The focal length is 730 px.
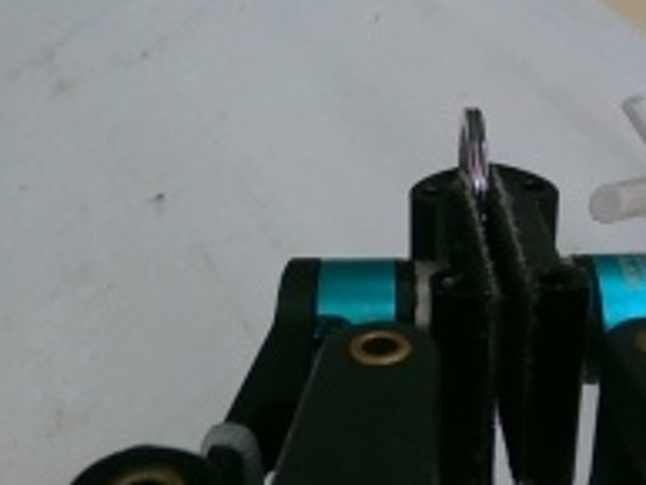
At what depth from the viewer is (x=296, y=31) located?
426 mm

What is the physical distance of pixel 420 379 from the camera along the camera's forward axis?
6.8 centimetres

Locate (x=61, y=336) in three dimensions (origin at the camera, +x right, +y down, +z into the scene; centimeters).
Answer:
(-12.1, 4.4, 35.8)

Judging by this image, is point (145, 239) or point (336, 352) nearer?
point (336, 352)

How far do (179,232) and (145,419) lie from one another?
9.4cm

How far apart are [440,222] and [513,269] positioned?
0.020 meters

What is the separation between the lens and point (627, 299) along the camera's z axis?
8.2cm

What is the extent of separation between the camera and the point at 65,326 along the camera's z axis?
1.184ft

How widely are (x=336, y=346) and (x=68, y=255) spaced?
1.103ft

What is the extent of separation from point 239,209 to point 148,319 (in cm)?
6.8

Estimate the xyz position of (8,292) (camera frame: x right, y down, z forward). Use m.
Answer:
(-0.156, 0.025, 0.383)

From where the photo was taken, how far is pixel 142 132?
41.7 cm

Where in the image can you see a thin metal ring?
(470, 155)

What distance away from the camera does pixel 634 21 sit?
37.8 centimetres

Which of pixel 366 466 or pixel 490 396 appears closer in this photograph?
pixel 366 466

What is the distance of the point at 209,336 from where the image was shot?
333 mm

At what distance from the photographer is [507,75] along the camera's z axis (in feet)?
1.184

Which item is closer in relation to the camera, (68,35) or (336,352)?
(336,352)
